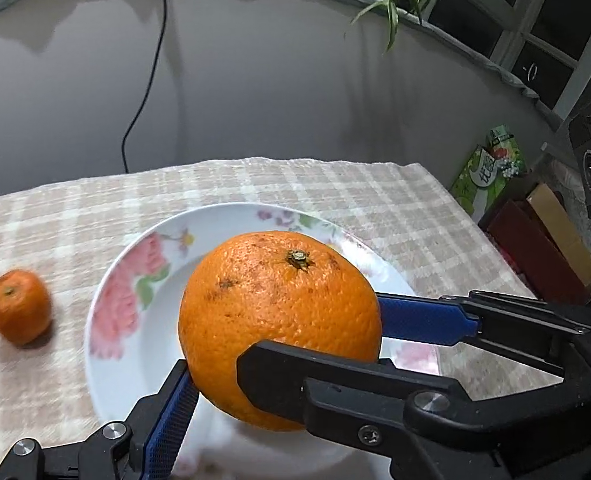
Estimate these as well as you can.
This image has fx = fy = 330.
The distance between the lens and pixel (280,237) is 108 mm.
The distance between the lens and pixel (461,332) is 117 mm.
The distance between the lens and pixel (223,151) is 455 mm.
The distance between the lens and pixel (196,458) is 105 mm.
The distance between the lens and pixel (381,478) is 110 mm.
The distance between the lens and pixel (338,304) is 91 mm.
